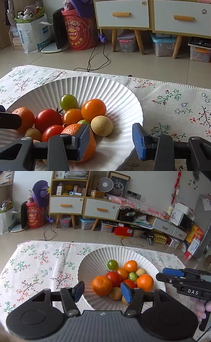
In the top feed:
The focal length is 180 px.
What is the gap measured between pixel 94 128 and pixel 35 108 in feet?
0.398

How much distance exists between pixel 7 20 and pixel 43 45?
0.537 m

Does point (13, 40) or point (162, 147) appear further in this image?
point (13, 40)

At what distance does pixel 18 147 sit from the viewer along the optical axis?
79mm

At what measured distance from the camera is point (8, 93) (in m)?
0.373

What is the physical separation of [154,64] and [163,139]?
3.349ft

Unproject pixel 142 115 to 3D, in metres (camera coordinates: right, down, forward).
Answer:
(0.042, 0.034, 0.197)

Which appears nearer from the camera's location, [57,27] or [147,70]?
[147,70]

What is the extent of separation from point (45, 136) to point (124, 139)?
0.311 ft

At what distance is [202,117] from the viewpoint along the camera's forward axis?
0.236 metres

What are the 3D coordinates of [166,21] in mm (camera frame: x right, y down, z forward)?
(360, -379, 952)

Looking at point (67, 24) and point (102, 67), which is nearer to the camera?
point (102, 67)

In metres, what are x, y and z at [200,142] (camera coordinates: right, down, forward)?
(0.049, 0.030, 0.079)

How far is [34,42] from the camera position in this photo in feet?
4.915

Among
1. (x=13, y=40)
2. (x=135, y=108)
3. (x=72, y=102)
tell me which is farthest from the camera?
(x=13, y=40)

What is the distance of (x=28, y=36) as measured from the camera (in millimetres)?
1462

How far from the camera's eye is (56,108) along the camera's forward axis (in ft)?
0.897

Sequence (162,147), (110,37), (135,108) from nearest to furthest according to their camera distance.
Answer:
(162,147) → (135,108) → (110,37)

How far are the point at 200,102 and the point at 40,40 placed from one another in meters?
1.545

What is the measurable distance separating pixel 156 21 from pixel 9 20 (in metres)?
1.379

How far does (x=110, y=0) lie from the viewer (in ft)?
3.371

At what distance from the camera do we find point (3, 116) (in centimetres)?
16.5

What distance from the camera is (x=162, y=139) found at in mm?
87
